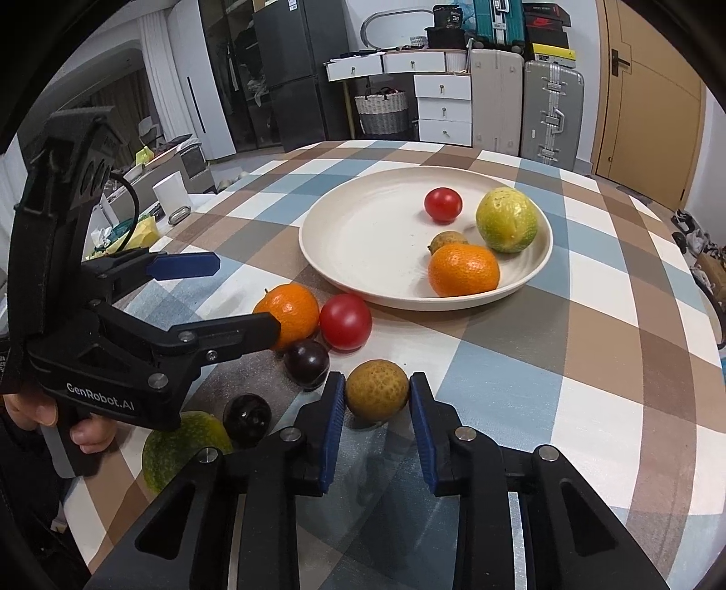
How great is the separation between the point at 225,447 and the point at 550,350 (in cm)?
17.8

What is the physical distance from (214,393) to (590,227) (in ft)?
1.173

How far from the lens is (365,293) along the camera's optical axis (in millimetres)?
150

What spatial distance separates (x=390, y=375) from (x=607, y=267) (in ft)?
0.705

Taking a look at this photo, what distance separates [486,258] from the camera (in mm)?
142

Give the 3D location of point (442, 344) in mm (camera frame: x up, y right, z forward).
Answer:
(-18, 37, 152)

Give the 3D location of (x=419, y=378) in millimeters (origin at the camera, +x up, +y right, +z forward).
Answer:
(-27, 18, 113)

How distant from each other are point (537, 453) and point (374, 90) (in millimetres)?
2677

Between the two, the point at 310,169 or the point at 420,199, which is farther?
the point at 310,169

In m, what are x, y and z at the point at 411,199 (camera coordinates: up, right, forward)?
(0.112, 0.035, 0.259)

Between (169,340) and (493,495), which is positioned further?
(169,340)

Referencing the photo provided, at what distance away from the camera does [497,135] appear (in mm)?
1372

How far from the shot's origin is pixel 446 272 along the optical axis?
5.73 inches

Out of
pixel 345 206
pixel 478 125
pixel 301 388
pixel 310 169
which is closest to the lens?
pixel 301 388

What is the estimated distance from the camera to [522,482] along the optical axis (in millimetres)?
61

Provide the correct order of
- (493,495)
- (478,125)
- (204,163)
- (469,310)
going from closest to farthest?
1. (493,495)
2. (469,310)
3. (478,125)
4. (204,163)

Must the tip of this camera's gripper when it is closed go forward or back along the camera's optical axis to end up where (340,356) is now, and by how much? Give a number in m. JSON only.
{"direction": "forward", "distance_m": 0.026}

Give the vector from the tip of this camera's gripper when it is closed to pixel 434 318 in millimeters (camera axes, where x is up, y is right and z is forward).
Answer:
(33, 34, 36)

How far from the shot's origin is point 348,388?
0.111 m

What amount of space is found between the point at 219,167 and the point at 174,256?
143.21 inches

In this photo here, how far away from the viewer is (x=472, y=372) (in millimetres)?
138

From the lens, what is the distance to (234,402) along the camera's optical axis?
0.393 feet

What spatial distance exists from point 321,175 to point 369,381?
34.8 cm

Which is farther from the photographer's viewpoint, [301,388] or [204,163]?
[204,163]

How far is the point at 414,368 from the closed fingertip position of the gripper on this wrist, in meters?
0.026

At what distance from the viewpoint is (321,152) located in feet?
1.494

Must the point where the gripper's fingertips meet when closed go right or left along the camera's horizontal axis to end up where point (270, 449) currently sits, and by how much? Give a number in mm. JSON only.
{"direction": "left", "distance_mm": 31}
